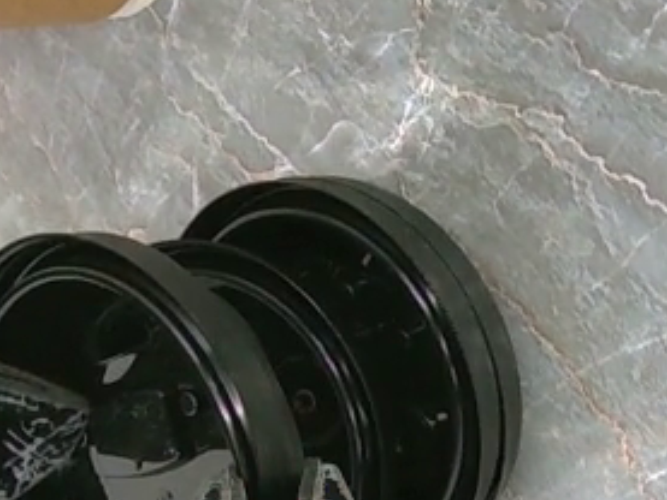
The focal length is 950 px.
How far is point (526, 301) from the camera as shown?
0.20 meters

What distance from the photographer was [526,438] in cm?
20.4

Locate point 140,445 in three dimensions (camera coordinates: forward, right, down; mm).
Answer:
(175, -37, 37)

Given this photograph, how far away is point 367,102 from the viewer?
22.0 cm

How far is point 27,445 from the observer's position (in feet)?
0.53

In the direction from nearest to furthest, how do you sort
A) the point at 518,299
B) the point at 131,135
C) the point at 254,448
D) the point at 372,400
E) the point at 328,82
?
the point at 254,448 → the point at 372,400 → the point at 518,299 → the point at 328,82 → the point at 131,135

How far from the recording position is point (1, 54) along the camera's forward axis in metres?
0.30

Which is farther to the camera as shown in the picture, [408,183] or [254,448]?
[408,183]

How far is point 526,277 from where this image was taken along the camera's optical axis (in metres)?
0.20

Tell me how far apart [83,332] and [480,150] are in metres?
0.09

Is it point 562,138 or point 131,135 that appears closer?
point 562,138

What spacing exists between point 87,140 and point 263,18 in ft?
0.24

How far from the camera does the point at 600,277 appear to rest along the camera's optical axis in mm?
191

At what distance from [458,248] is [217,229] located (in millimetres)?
52

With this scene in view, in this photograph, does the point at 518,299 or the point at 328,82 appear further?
the point at 328,82

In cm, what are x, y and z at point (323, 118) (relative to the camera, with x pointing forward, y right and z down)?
(22.8, -0.2, -3.0)

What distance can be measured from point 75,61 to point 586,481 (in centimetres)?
18.4

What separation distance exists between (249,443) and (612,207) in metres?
0.09

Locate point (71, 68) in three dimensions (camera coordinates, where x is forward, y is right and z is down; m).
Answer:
(0.280, -0.077, -0.052)

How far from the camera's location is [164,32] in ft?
0.84

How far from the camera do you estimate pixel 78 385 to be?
7.17 inches

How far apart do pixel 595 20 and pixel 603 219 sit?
1.49 inches

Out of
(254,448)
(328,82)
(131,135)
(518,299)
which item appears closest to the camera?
(254,448)
